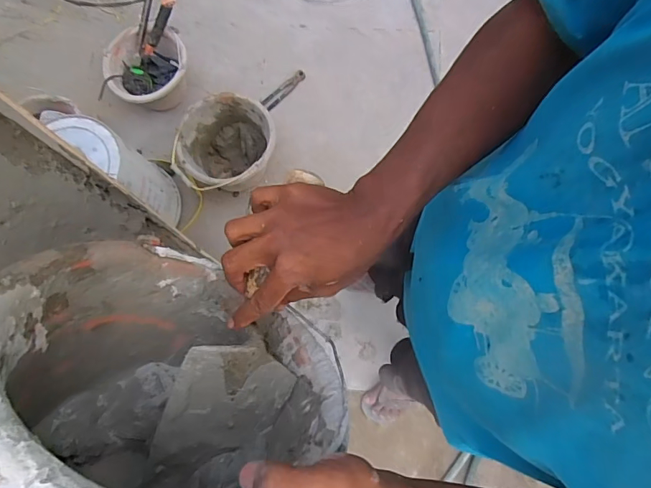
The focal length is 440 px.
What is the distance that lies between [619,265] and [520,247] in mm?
74

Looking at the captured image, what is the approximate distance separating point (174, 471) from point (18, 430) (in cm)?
23.5

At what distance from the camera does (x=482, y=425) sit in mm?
386

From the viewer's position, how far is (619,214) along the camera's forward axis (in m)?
0.205

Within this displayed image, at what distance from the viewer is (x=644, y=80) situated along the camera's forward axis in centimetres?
19.2

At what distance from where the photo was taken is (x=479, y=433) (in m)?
0.400

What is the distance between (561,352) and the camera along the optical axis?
24.2 cm

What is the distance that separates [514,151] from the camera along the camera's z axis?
0.313 metres

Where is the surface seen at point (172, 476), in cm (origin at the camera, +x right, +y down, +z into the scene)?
(-13.9, 21.1, 40.1)

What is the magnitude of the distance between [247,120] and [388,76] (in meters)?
0.513

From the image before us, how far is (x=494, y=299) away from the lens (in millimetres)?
293

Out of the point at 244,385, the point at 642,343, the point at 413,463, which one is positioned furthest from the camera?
the point at 413,463

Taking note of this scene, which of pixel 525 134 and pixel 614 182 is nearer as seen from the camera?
pixel 614 182

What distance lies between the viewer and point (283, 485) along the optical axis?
23.2 centimetres

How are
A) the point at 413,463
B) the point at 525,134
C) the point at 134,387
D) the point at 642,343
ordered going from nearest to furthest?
the point at 642,343 < the point at 525,134 < the point at 134,387 < the point at 413,463

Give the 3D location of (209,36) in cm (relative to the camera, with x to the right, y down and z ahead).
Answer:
(-38.2, -68.5, 146.2)

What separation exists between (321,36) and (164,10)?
48.4 cm

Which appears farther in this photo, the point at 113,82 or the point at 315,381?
the point at 113,82

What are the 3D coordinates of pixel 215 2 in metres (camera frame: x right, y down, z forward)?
(-0.369, -0.812, 1.486)

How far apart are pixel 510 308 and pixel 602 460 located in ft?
0.302

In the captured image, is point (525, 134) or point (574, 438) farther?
point (525, 134)

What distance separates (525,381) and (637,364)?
10.8 cm

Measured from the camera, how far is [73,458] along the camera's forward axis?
0.370m
